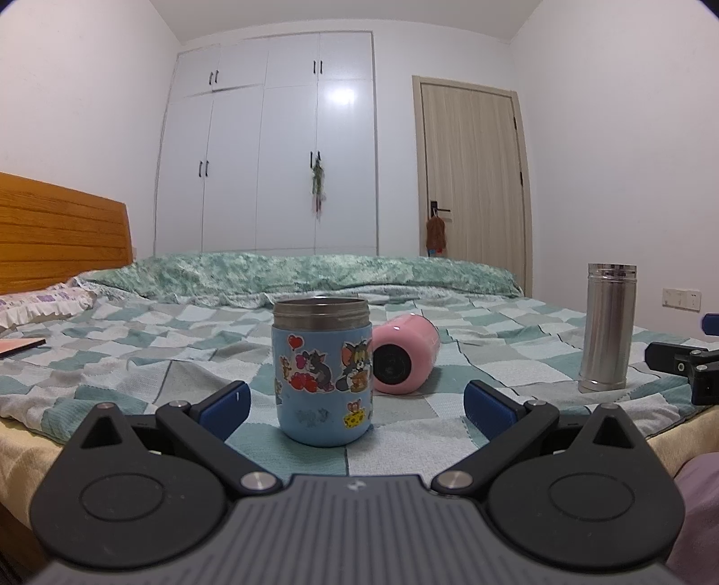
**Question:** Give the pixel coordinates of a blue cartoon-sticker cup.
**Answer:** <322, 371>

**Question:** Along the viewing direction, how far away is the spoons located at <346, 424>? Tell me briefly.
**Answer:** I don't see any spoons in this image.

**Question:** Give the depth of the surface at <544, 117> relative to the camera. Tell me briefly.
**Answer:** The depth of the surface at <544, 117> is 201 centimetres.

**Question:** The surface at <588, 237> is how far from the camera? Answer in a sentence.
**Answer:** Relative to the camera, the surface at <588, 237> sits at a depth of 175 centimetres.

**Question:** closer one? the pink cup / the surface at <215, 427>
Answer in a sentence.
**Answer:** Between the pink cup and the surface at <215, 427>, the one more in the foreground is the surface at <215, 427>.

**Question:** camera to the folded green quilt located at <315, 275> distance pls
Answer in a sentence.
**Answer:** The camera sees the folded green quilt located at <315, 275> at a depth of 119 centimetres.

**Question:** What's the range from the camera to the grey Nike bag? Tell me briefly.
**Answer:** This photo doesn't show any grey Nike bag.

